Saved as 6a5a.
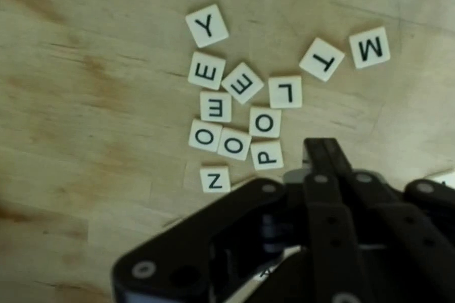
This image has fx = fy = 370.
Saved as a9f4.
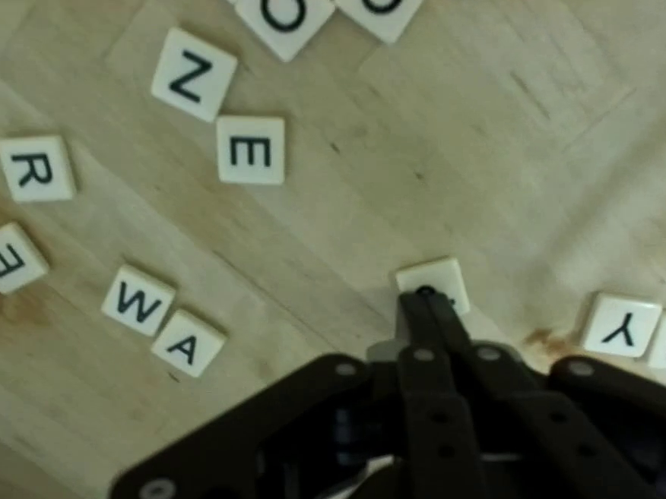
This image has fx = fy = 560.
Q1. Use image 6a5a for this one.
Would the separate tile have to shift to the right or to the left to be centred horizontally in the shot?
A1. left

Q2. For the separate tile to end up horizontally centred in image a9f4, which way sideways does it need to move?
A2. right

